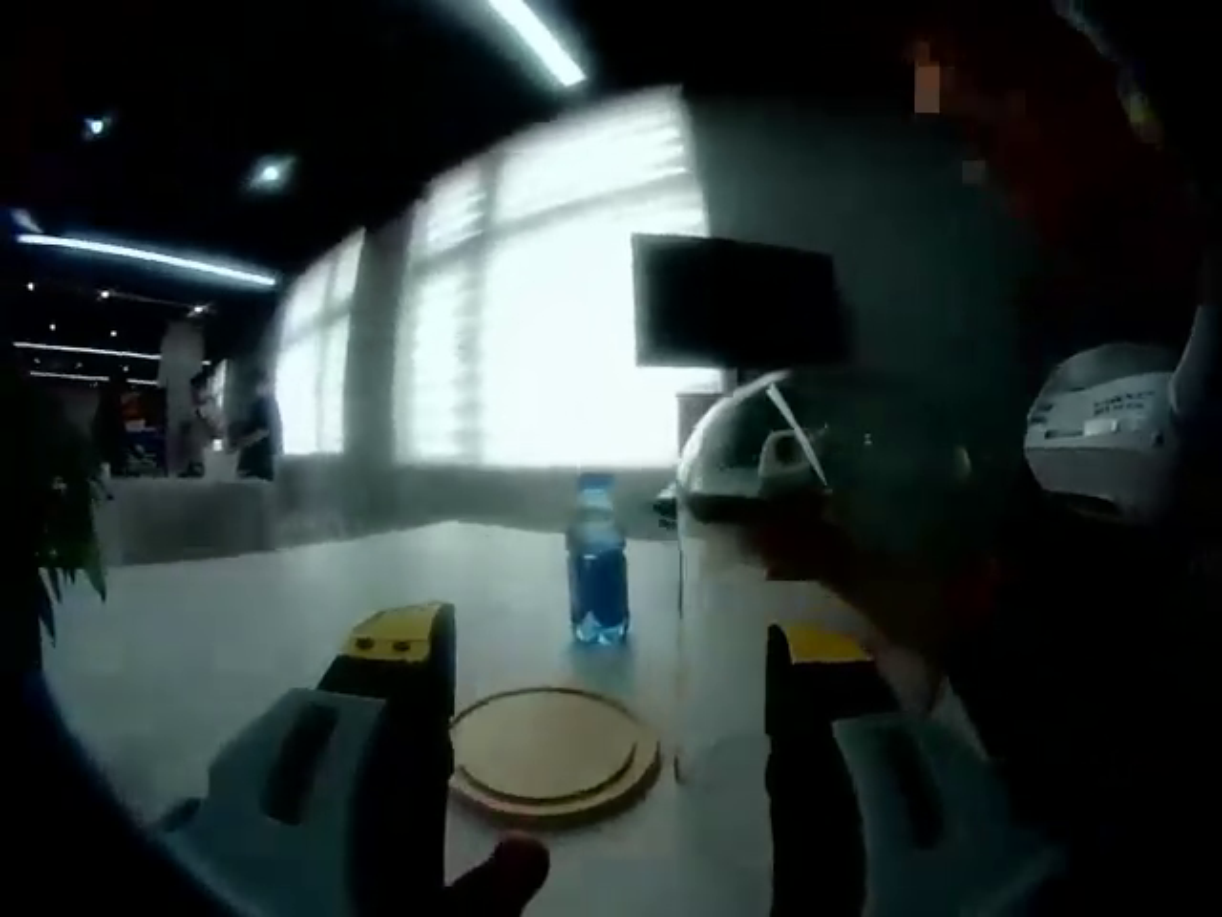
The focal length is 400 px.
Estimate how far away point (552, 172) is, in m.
1.652
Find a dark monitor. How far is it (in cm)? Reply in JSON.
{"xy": [736, 302], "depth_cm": 101.8}
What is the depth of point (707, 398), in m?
1.160
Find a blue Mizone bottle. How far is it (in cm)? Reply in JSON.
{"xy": [598, 566], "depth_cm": 44.1}
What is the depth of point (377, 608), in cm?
52.5
